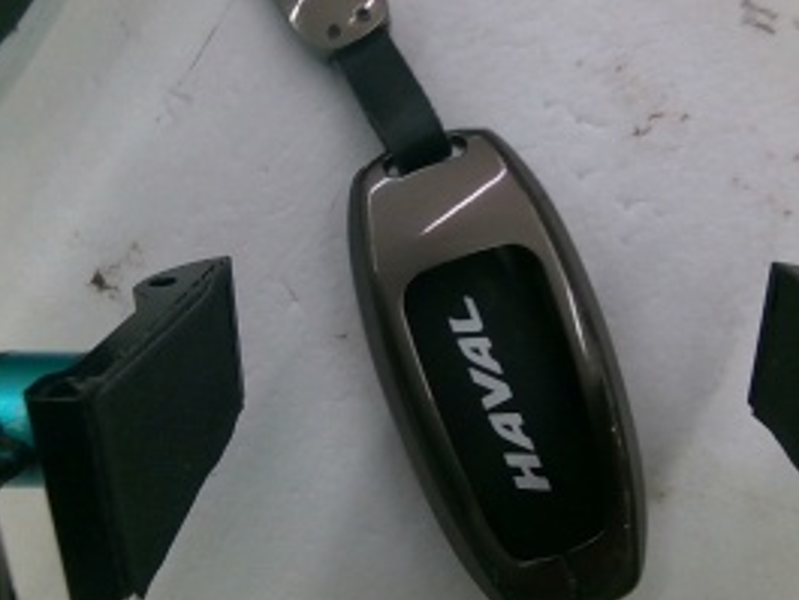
Operator: I'd like to know the width of the black strap near (396, 107). Tell me briefly.
Robot: 1.1 cm or so.
Operator: What's the camera's distance to the black strap near (396, 107)? Tell me briefly.
Robot: Close to 12.2 cm.
Operator: Distance of the black strap near (396, 107) relative to the dark metallic car key fob near (489, 348)? Tell me briefly.
Robot: About 4.8 cm apart.
